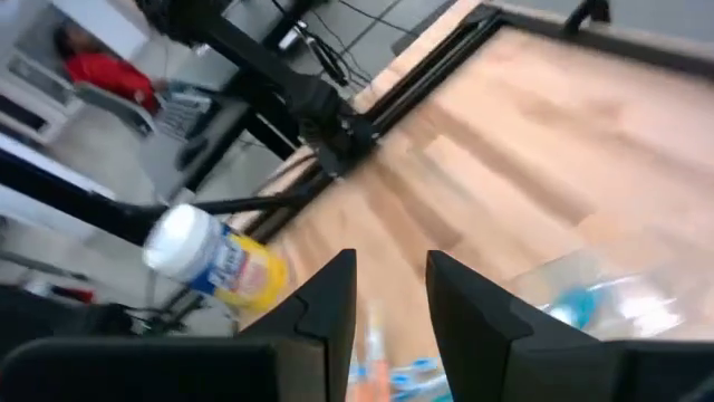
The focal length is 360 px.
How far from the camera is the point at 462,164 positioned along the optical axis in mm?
556

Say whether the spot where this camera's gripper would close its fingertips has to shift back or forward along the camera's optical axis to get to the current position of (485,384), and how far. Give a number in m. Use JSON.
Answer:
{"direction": "back", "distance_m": 0.043}

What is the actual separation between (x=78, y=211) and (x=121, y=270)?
3.251m

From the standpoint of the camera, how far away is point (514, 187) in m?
0.486

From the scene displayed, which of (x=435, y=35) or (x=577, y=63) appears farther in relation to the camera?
(x=435, y=35)

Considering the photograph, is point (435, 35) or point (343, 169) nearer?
point (343, 169)

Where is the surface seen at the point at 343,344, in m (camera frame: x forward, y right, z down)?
(0.079, -0.003, 0.031)

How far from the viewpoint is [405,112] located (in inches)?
27.41

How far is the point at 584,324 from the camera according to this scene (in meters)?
0.363

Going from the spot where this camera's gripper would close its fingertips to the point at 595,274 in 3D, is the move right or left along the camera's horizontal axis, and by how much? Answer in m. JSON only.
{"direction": "right", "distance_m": 0.241}

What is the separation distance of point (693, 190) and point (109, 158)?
5.423 meters

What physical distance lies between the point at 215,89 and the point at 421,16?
79.87 inches

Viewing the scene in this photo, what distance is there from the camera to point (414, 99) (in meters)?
0.689

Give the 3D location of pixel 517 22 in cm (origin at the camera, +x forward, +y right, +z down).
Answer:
(63.3, 28.2, -31.5)

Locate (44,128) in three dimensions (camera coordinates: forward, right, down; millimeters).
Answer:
(4599, -4009, -933)

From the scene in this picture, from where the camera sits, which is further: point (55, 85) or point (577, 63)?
point (55, 85)

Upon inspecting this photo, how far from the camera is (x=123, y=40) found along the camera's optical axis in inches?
148.93

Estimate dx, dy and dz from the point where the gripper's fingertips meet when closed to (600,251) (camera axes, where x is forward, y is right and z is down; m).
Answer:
(0.279, 0.253, 0.035)

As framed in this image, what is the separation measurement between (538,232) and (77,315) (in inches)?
31.68

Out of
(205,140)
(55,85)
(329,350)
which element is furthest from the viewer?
(55,85)

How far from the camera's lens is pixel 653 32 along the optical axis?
48.3 centimetres

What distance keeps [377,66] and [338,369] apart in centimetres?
267.4

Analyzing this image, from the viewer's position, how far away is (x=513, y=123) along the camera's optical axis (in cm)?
54.1

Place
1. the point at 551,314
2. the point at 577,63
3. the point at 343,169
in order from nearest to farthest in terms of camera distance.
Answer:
the point at 551,314
the point at 577,63
the point at 343,169

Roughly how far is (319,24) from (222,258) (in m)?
3.501

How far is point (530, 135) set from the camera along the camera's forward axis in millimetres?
513

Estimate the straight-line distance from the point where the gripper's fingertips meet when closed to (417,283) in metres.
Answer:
0.402
